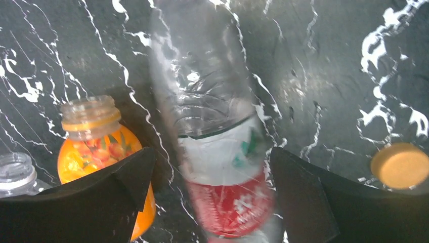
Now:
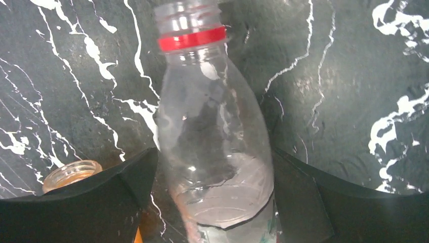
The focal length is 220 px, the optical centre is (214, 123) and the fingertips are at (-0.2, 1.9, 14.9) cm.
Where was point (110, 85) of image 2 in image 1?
[121, 19]
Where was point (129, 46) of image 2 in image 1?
out of view
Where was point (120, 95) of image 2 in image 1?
[131, 28]
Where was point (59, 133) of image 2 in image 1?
[73, 74]
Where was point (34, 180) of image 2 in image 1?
[46, 130]
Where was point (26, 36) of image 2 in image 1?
out of view
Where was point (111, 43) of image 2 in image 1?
out of view
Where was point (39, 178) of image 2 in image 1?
[51, 128]
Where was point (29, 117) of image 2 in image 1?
[44, 59]
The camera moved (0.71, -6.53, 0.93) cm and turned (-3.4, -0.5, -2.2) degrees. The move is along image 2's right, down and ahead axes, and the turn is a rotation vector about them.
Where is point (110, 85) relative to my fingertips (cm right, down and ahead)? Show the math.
Match in image 1: (121, 19)
Lens distortion: small
Corrected for the turn = (121, 19) rotated by (3.4, 0.5, 2.2) degrees = (125, -1)
Disparity in y = -1 - 85 = -86 px
Pixels from centre = -1 - 123 = -124 px
Depth = (focal length * move down - pixels from centre * move ahead) / disparity = (220 * (-6.53) - (-124) * 0.93) / (-86) = (-1436.6 - (-115.32)) / (-86) = -1321.28 / (-86) = 15.4 cm
Right of the camera = (x - centre x) * depth / focal length = (110 - 214) * 15.4 / 220 = -7.3 cm
Down from the camera = (y - centre y) * depth / focal length = (85 - 123) * 15.4 / 220 = -2.7 cm
From the fingertips = (right, down, depth) - fingertips = (-7.3, -2.7, 15.4) - (-0.2, 1.9, 14.9) = (-7.1, -4.6, 0.5) cm
Is that point where the fingertips would close? no
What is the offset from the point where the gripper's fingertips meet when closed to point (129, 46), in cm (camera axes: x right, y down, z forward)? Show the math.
Match in image 1: out of view, so can't triangulate
Depth by eye ≈ 13.8 cm
Right of the camera = (x - centre x) * depth / focal length = (129 - 214) * 13.8 / 220 = -5.3 cm
Down from the camera = (y - centre y) * depth / focal length = (46 - 123) * 13.8 / 220 = -4.8 cm
From the fingertips = (right, down, depth) - fingertips = (-5.3, -4.8, 13.8) - (-0.2, 1.9, 14.9) = (-5.1, -6.7, -1.1) cm
Is that point where the fingertips would close? no
